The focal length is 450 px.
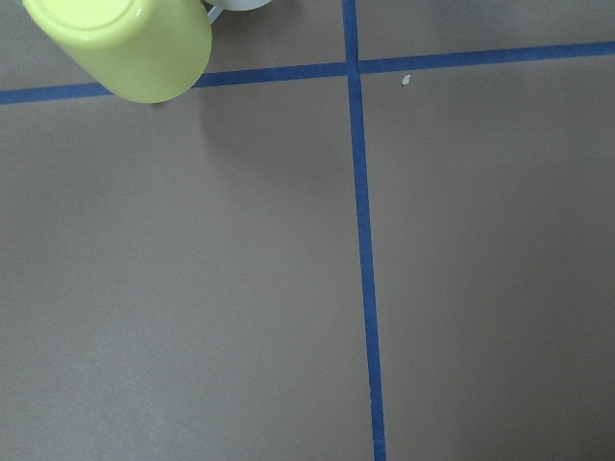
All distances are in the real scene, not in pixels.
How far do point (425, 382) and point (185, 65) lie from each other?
29.6cm

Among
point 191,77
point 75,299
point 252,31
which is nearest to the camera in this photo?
point 191,77

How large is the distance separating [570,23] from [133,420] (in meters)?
0.464

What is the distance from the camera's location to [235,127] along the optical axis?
0.341 m

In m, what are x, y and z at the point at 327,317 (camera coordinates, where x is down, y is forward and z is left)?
(0.068, 0.359, -0.016)

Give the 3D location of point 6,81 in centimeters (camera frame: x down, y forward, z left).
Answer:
(-11.5, 33.4, 22.7)

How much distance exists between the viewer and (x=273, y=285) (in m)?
0.356

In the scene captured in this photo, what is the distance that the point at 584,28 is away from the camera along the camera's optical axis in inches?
13.21

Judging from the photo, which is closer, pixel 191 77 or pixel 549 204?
pixel 191 77

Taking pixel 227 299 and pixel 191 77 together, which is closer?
pixel 191 77

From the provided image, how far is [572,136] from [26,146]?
42.0 cm

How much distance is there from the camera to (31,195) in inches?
13.58

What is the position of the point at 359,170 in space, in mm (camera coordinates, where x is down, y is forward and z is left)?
(-49, 346, -40)

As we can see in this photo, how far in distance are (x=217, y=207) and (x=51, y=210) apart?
12.9cm

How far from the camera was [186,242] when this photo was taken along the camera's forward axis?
0.351 meters

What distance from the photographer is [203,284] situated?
1.164 ft

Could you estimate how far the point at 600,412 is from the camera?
371mm

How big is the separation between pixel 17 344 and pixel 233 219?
20.3 cm

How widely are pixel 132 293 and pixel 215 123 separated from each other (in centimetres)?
14.9

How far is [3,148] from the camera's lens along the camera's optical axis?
0.340m

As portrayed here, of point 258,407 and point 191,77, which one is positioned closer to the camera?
point 191,77

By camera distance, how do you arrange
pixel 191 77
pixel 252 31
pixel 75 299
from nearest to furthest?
pixel 191 77
pixel 252 31
pixel 75 299

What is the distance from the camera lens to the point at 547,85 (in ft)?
1.116
